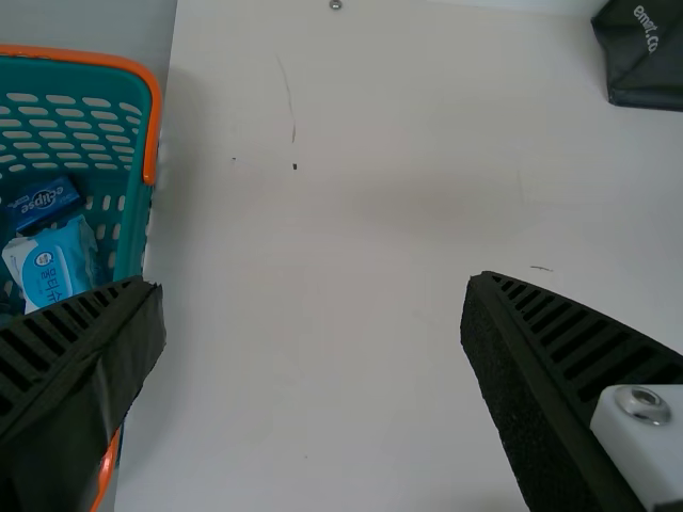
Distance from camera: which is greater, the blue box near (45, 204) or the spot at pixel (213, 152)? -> The more distant is the blue box near (45, 204).
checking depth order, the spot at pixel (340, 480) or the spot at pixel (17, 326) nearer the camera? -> The spot at pixel (17, 326) is nearer.
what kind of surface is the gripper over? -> A plain white surface with a few small dark marks and scratches.
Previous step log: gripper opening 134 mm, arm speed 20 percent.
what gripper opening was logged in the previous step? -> 134 mm
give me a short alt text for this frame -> Wrist view of two black gripper fingers over a white surface with a basket on the left.
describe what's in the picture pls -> Two black ribbed gripper fingers reach over a mostly empty white surface, with a teal, orange-rimmed basket holding blue packets at the left and part of a black item at the top right.
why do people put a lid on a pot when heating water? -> The lid traps heat and steam, so the water boils sooner and uses less energy.
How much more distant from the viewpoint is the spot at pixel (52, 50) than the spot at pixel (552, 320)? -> 27.2 centimeters behind.
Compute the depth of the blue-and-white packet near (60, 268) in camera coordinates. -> It's 42.6 centimeters away.
